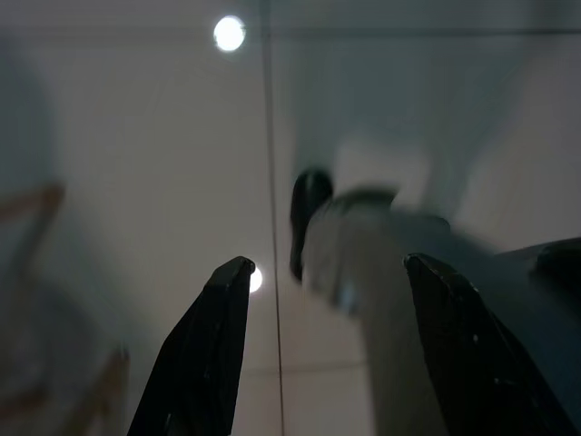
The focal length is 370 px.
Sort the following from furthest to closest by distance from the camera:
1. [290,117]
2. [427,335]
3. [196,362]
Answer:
[290,117] > [427,335] > [196,362]

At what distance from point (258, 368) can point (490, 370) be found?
67.0 centimetres

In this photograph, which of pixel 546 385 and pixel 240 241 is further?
pixel 240 241

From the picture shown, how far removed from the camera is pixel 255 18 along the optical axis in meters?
0.539

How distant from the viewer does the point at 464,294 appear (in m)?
0.085

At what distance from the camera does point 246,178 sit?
59.9cm

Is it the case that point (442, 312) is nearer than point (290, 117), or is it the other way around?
point (442, 312)

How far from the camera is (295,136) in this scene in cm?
58.9

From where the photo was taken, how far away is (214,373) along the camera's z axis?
74 mm

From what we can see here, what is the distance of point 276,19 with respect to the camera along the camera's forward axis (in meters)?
0.543

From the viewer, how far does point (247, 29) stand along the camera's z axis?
0.541 metres

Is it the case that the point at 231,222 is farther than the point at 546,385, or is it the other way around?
the point at 231,222

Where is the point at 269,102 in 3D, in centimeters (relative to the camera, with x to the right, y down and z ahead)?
(-4.1, -17.7, 57.4)

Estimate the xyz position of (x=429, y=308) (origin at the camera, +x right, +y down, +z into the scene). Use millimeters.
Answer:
(36, 24, 97)

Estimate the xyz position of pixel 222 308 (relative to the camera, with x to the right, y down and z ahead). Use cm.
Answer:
(-1.7, 2.1, 8.5)

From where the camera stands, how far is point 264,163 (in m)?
0.596

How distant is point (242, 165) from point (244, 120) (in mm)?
71

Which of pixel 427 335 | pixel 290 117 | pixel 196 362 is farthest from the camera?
pixel 290 117

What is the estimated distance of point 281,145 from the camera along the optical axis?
1.939 ft

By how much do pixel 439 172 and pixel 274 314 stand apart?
0.378 metres

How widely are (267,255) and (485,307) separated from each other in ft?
1.816

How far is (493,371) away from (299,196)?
0.533m

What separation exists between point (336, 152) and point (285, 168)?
8.6cm
